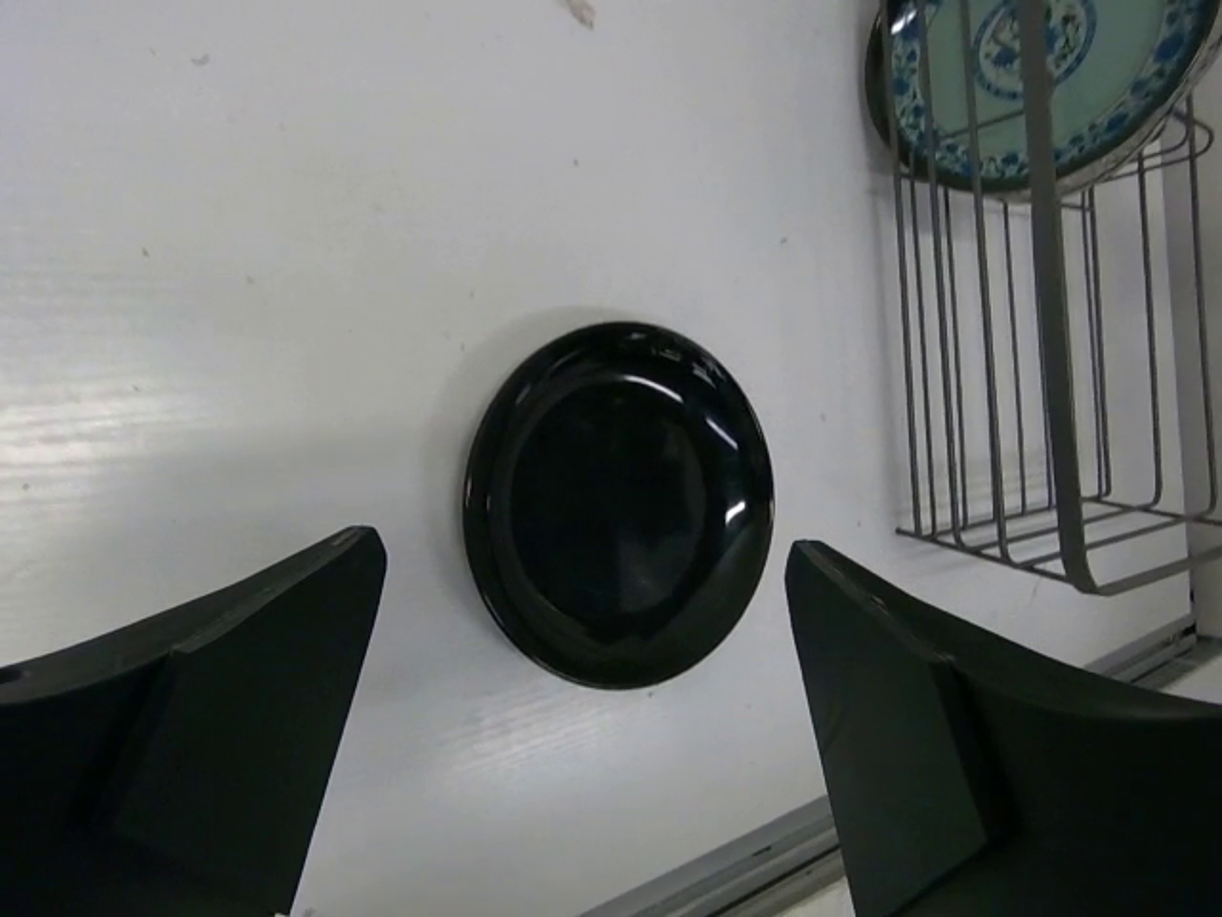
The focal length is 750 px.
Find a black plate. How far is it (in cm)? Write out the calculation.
Location: (617, 505)
Edges: (618, 323), (618, 686)
Apparent size = 686 − 323 = 363 px
Real size ≈ 14.7 cm
Depth = focal length × real size ÷ apparent size = 750 × 14.7 ÷ 363 = 30.4 cm
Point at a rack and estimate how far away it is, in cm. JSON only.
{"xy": [1003, 482], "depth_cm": 47.5}
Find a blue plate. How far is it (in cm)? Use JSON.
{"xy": [1127, 58], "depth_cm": 34.0}
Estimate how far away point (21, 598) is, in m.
0.21
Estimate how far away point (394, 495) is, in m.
0.27
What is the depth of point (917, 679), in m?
0.09
